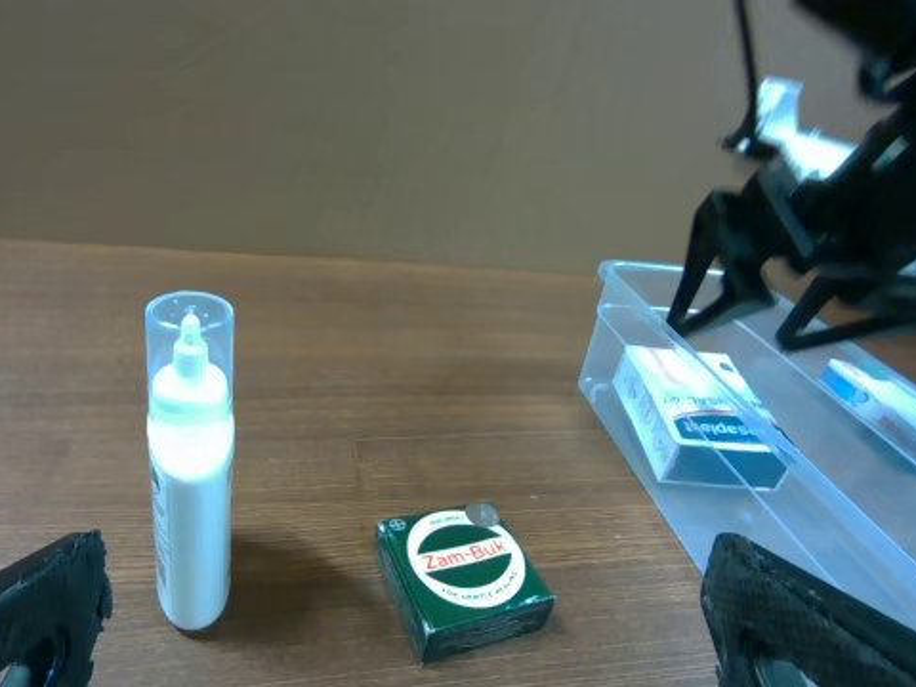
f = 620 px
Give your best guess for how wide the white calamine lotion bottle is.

27 mm

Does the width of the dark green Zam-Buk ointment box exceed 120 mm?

No

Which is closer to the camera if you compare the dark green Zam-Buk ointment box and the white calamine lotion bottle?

The white calamine lotion bottle

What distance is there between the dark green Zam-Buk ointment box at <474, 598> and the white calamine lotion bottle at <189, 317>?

168 mm

